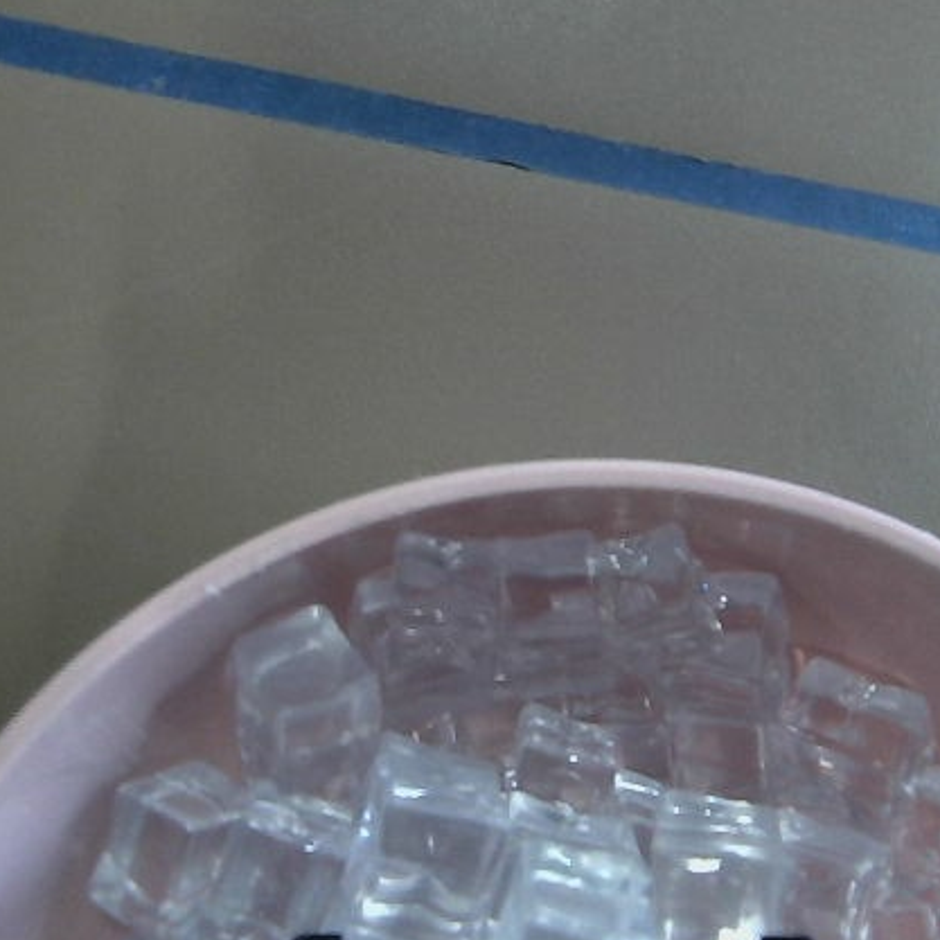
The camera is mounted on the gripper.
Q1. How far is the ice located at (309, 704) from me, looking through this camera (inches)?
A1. roughly 7.5 inches

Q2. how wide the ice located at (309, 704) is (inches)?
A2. roughly 1.0 inches

